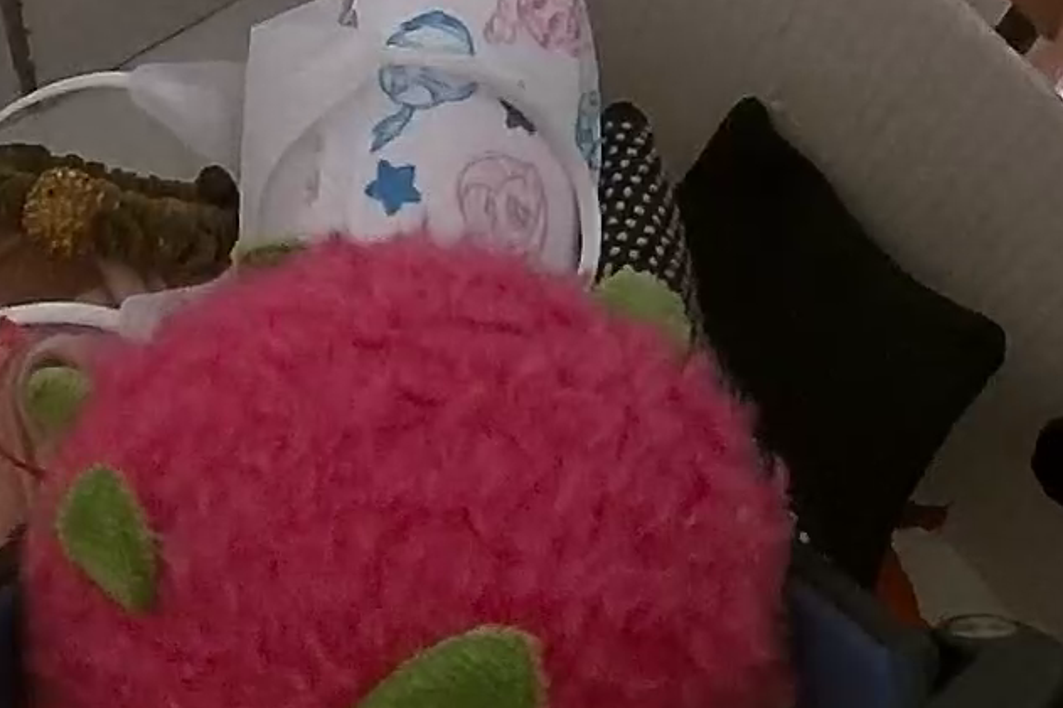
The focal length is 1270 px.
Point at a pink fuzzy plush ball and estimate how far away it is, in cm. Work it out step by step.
Position in the image: (393, 447)
Edges: (25, 590), (782, 563)
Span in the image = √((782 - 25)² + (590 - 563)²) = 757 px
Real span ≈ 7.7 cm
Distance = focal length × real span / span in the image = 1270 × 7.7 / 757 = 12.9 cm
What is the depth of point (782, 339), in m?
0.219
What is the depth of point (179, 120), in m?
0.217
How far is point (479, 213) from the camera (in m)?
0.201
